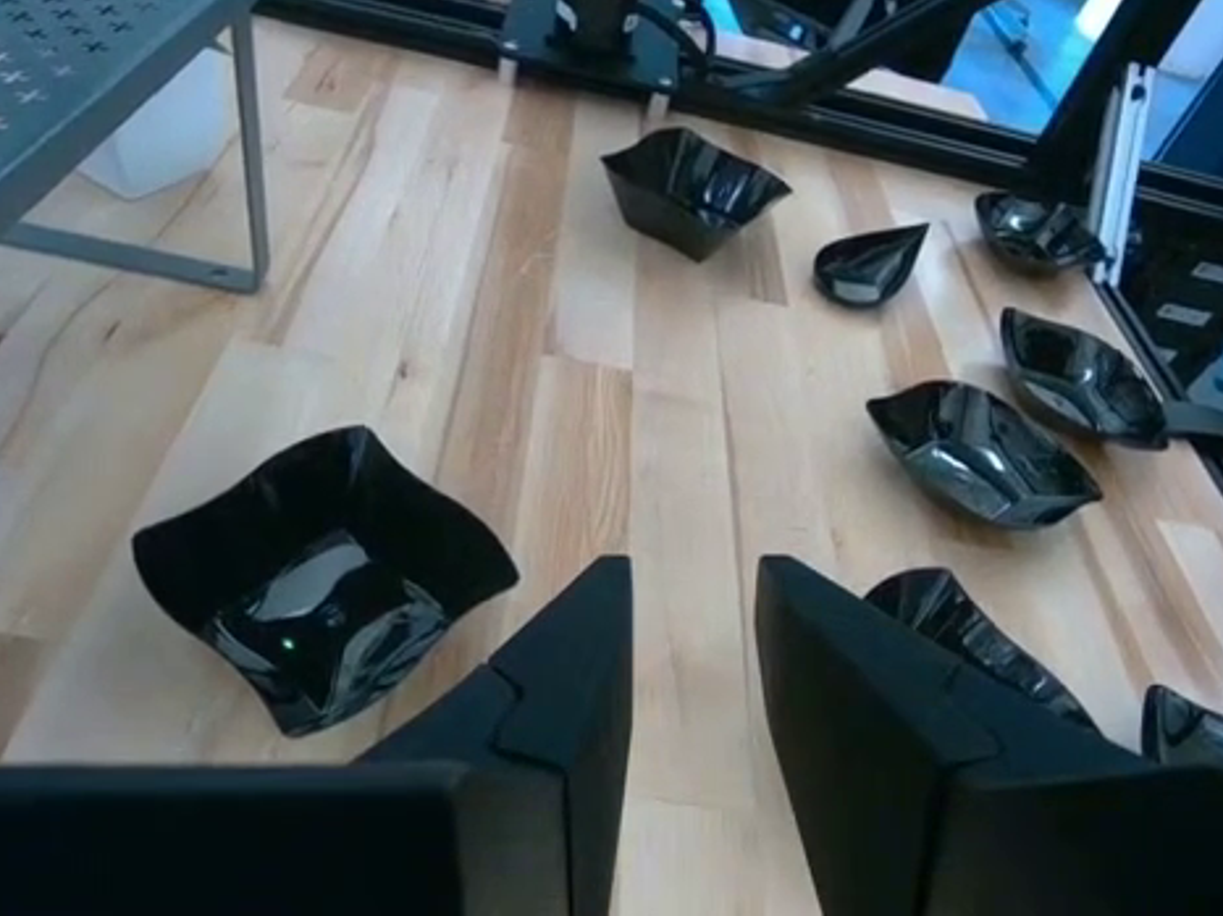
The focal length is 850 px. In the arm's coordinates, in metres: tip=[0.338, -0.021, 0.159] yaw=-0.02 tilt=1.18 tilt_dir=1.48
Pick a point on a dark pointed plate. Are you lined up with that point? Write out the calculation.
Dark pointed plate: at (321, 570)
Where the gripper would land if it went straight down: below the picture
Error right in the picture: about -0.087 m
Error up in the picture: about 0.114 m
Picture right, in the arm's axes = (cos(yaw), sin(yaw)) = (cos(-0.02), sin(-0.02)) = (1.000, -0.020)
Picture up, in the arm's axes = (-sin(yaw), cos(yaw)) = (0.020, 1.000)
Move = error right * picture right + error up * picture up = -0.087 * (1.000, -0.020) + 0.114 * (0.020, 1.000) = (-0.085, 0.116) m
Target = tip + move = (0.338, -0.021) + (-0.085, 0.116) = (0.253, 0.095) m
Distance to move = sqrt((-0.085)^2 + 0.116^2) = 0.144 m
Lined up (within 0.02 m)? 0.144 >= 0.02, so no
